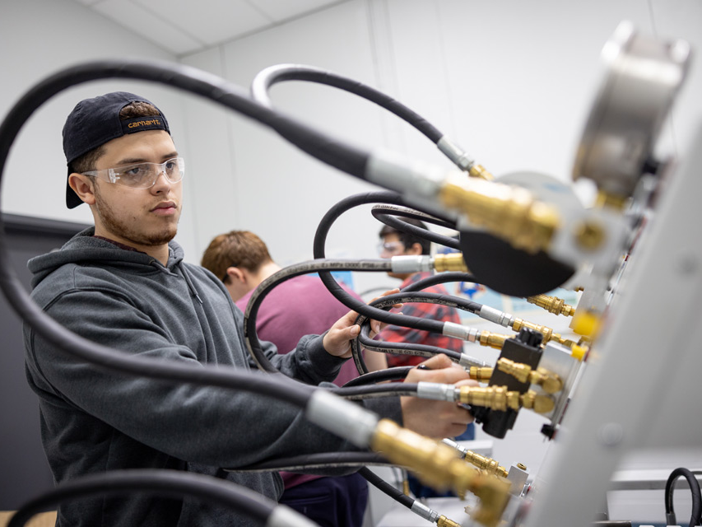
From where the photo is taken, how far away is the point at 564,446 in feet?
0.99

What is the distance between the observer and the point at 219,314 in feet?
3.52

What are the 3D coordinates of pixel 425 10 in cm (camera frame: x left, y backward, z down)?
(-47, -326, -160)

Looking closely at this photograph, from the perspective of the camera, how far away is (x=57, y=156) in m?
2.85

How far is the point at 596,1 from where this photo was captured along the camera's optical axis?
9.29 ft

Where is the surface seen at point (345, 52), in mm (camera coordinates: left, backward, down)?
(38, -3447, -1413)

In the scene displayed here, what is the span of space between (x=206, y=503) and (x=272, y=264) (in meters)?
1.29

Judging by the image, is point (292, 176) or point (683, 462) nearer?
point (683, 462)

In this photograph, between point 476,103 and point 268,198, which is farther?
point 268,198

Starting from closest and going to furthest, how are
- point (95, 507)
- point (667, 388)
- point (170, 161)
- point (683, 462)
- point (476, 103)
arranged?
point (667, 388), point (95, 507), point (170, 161), point (683, 462), point (476, 103)

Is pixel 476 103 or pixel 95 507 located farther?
pixel 476 103

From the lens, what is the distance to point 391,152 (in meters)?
0.36

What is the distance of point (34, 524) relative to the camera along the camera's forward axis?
1.49m

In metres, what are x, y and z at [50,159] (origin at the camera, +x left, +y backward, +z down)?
(1.64, -2.82, -0.57)

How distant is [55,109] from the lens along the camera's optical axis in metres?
2.88

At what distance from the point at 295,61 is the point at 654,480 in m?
3.28

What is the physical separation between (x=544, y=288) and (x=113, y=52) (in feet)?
12.2

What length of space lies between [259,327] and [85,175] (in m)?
0.75

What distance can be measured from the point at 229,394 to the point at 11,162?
2686 millimetres

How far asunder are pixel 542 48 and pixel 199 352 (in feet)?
9.18

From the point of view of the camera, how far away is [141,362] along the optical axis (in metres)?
0.41

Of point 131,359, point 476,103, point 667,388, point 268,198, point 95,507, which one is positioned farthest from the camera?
point 268,198

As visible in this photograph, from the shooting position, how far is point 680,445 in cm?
36
